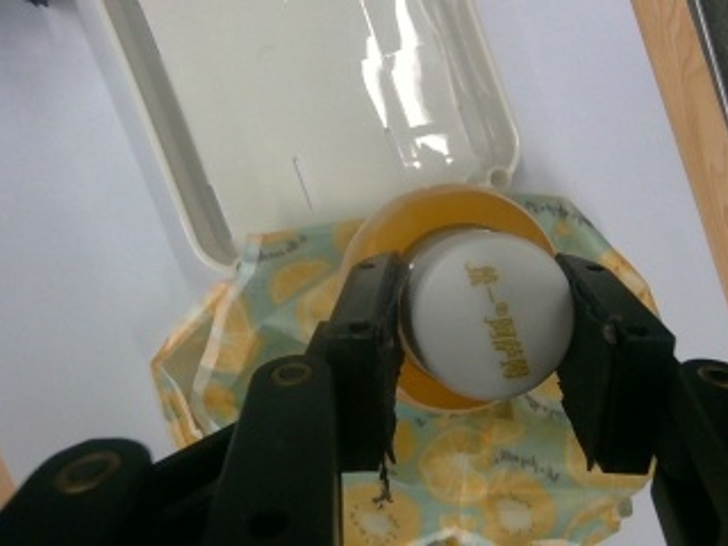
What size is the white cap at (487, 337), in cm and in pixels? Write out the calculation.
Real size ≈ 3.0 cm
Opposite edges: (487, 233), (487, 399)
Size in the image = 399 − 233 = 166 px
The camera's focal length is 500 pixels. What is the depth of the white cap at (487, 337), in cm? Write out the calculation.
Distance from the camera = focal length × real size / size in the image = 500 × 3.0 / 166 = 9.0 cm
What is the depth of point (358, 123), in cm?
32.3
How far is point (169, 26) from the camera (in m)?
0.296
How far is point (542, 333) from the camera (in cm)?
9.0
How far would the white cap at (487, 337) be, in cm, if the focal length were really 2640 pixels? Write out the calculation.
Distance from the camera = focal length × real size / size in the image = 2640 × 3.0 / 166 = 47.7 cm
